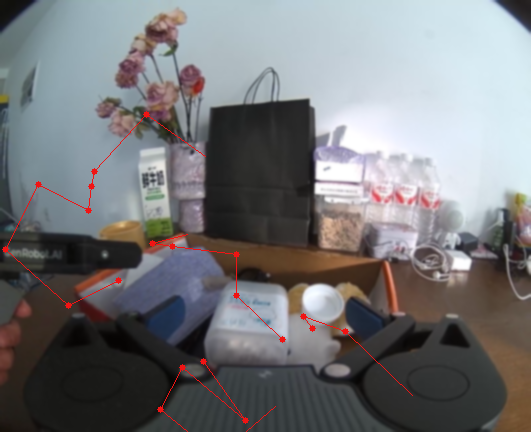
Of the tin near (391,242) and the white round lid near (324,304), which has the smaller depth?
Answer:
the white round lid
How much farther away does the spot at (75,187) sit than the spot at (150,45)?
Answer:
52.2 centimetres
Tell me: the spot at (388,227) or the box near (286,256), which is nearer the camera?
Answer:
the box near (286,256)
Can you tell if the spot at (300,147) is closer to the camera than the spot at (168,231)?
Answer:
yes
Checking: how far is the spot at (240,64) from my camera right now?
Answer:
56.2 centimetres
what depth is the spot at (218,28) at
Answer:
53.5 centimetres
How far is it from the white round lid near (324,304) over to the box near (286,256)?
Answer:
13.8 centimetres
